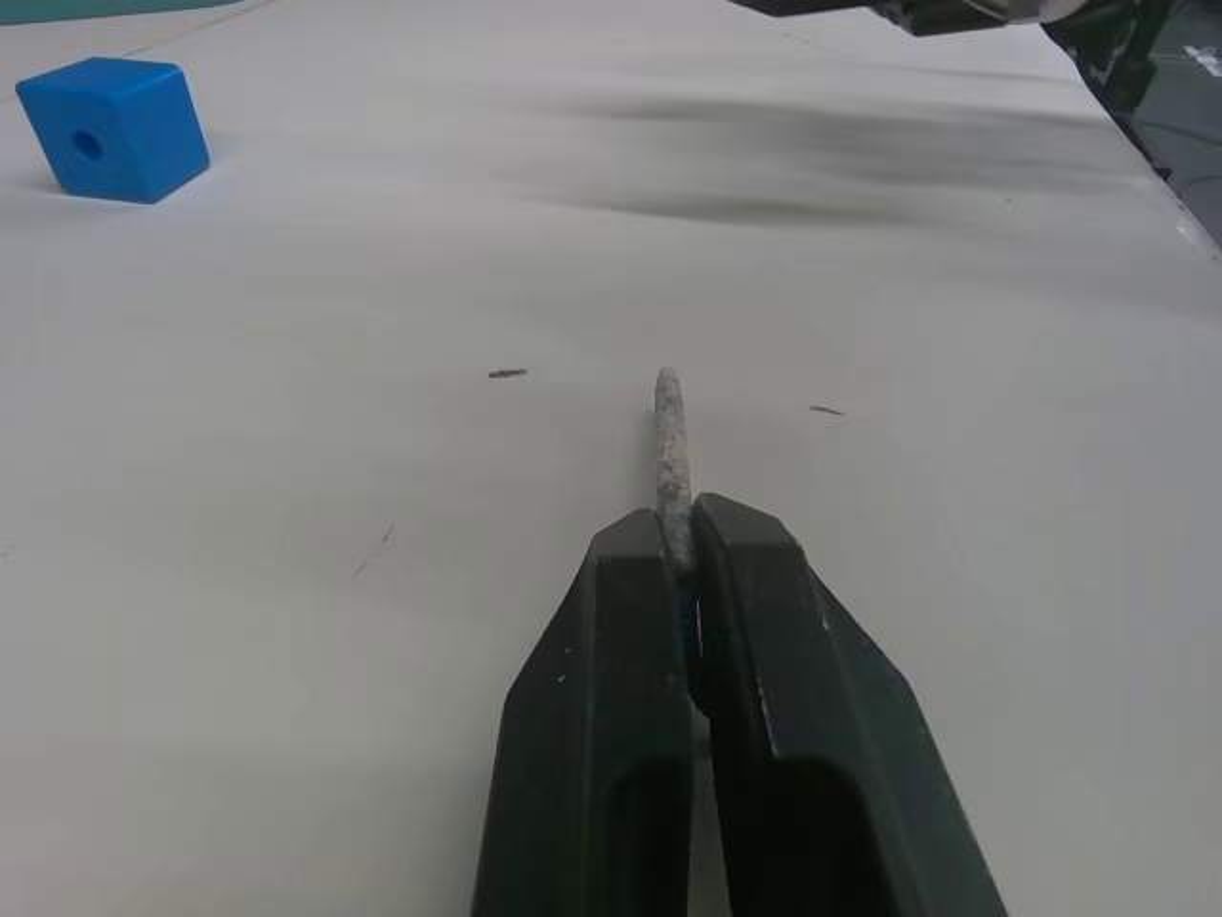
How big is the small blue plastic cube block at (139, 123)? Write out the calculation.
True span: about 3.9 cm
Edges: (47, 154), (192, 107)
Span in pixels = sqrt((192 - 47)^2 + (154 - 107)^2) = 152 px
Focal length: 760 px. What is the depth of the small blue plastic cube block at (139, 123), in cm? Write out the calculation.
Depth = focal length * true span / span in pixels = 760 * 3.9 / 152 = 19.5 cm
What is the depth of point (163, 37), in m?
0.346
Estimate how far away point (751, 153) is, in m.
0.242
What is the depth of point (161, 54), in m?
0.325
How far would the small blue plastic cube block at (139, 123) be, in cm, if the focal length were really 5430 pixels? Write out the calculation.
Depth = focal length * true span / span in pixels = 5430 * 3.9 / 152 = 139.3 cm
